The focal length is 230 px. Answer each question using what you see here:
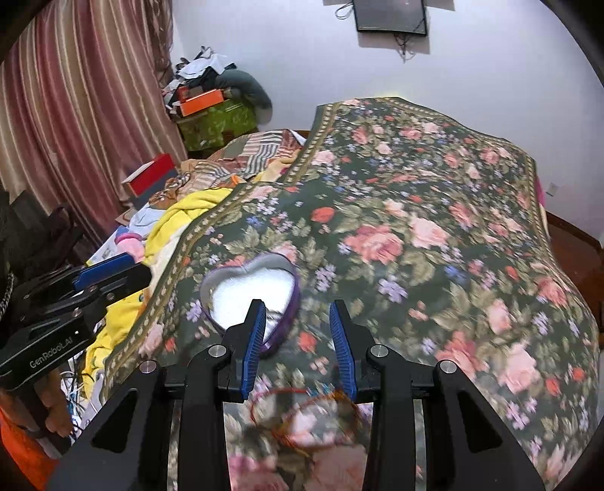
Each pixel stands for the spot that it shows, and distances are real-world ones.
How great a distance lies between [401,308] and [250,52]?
174.4 centimetres

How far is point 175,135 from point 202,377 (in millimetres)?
1805

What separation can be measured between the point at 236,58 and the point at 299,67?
499 mm

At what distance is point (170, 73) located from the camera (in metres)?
1.313

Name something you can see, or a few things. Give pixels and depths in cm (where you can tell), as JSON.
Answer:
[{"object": "purple heart-shaped box", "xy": [249, 295]}, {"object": "floral bedspread", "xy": [415, 227], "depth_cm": 24.9}, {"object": "curtain", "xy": [76, 113]}]

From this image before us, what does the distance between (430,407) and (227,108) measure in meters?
1.628

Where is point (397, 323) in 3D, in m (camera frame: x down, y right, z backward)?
(0.068, 0.094, -0.192)

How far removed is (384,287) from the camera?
206 millimetres

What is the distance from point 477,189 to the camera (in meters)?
0.419

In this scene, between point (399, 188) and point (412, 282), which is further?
point (399, 188)

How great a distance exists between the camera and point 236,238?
29.4cm

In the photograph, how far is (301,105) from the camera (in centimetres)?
135.5

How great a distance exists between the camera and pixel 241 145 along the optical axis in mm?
1008

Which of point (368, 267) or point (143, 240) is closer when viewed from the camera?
point (368, 267)

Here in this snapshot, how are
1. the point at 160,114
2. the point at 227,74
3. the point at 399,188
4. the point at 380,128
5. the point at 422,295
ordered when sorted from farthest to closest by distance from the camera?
the point at 160,114 → the point at 227,74 → the point at 380,128 → the point at 399,188 → the point at 422,295

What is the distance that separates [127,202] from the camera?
4.277ft

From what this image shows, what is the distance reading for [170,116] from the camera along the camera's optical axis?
1.302m

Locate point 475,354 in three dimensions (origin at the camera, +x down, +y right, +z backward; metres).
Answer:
(0.097, 0.169, -0.152)
